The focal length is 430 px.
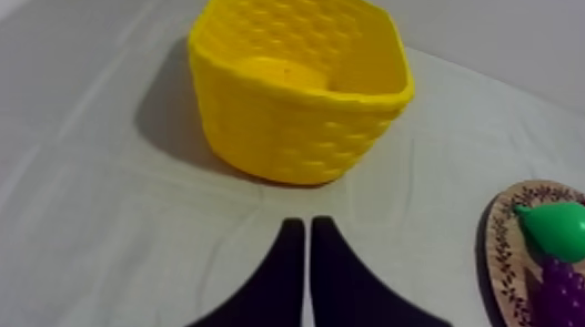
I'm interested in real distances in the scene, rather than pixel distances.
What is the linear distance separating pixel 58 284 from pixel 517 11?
0.738 m

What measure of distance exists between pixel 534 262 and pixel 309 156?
0.264m

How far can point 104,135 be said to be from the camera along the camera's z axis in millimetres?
382

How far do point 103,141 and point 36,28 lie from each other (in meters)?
0.257

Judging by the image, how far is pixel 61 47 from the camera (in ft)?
1.535

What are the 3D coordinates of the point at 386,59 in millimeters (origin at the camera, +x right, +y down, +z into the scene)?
(95, -105, 419)

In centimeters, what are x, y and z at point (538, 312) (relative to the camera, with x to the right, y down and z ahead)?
(22.2, 13.6, 32.6)

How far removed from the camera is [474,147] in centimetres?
53.0

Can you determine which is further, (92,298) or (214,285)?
(214,285)

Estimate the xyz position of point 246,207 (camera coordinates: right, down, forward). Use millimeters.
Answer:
(-39, 38, 363)

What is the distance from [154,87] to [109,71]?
6.2 centimetres

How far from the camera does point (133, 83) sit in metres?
0.449

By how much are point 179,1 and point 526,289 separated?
0.607m

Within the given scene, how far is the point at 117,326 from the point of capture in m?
0.255

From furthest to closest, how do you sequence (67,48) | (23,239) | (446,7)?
(446,7) → (67,48) → (23,239)

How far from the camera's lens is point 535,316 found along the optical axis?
32.7 centimetres

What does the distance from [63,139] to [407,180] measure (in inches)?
13.79

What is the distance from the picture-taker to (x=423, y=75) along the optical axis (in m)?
0.637

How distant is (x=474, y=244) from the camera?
1.301 feet

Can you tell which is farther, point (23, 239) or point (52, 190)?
point (52, 190)

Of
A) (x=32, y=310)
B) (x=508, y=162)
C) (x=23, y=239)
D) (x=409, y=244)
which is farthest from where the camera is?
(x=508, y=162)

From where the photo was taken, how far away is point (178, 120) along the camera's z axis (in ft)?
1.392

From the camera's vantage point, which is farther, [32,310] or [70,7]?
[70,7]
